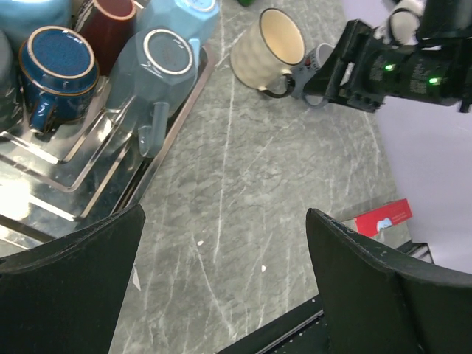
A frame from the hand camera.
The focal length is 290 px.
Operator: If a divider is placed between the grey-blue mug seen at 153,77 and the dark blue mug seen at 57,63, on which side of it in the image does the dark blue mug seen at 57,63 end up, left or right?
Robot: Left.
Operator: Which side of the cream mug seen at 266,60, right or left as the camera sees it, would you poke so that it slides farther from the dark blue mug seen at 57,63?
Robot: Left.
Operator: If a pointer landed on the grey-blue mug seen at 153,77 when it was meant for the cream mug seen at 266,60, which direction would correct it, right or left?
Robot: Right.
